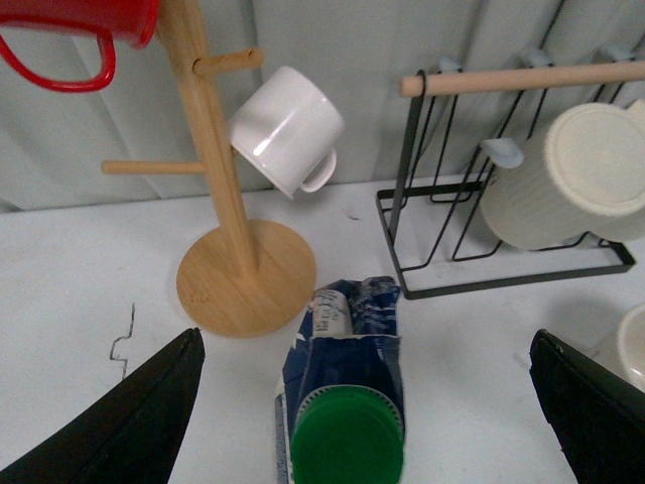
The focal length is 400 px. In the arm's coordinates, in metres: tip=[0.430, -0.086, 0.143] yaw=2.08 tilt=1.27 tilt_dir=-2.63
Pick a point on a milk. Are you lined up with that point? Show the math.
Milk: pixel (343, 344)
Spot straight below the gripper: (353, 359)
Gap right in the picture ≈ -0.003 m
Gap up in the picture ≈ 0.005 m
Picture right, in the arm's axes = (cos(yaw), sin(yaw)) = (cos(2.08), sin(2.08)) = (-0.487, 0.873)
Picture up, in the arm's axes = (-sin(yaw), cos(yaw)) = (-0.873, -0.487)
Move = gap right · picture right + gap up · picture up = -0.003 · (-0.487, 0.873) + 0.005 · (-0.873, -0.487) = (-0.003, -0.005) m
Target = tip + move = (0.430, -0.086) + (-0.003, -0.005) = (0.427, -0.091) m
Length of the move = √((-0.003)² + (-0.005)²) = 0.006 m
Lined up (within 0.02 m)? 0.006 < 0.02, so yes
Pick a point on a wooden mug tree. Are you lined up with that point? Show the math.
Wooden mug tree: pixel (224, 193)
Spot straight below the gripper: (353, 359)
Gap right in the picture ≈ -0.076 m
Gap up in the picture ≈ 0.159 m
Picture right, in the arm's axes = (cos(yaw), sin(yaw)) = (cos(2.08), sin(2.08)) = (-0.487, 0.873)
Picture up, in the arm's axes = (-sin(yaw), cos(yaw)) = (-0.873, -0.487)
Move = gap right · picture right + gap up · picture up = -0.076 · (-0.487, 0.873) + 0.159 · (-0.873, -0.487) = (-0.102, -0.144) m
Target = tip + move = (0.430, -0.086) + (-0.102, -0.144) = (0.328, -0.230) m
Length of the move = √((-0.102)² + (-0.144)²) = 0.176 m
Lined up (within 0.02 m)? 0.176 ≥ 0.02, so no
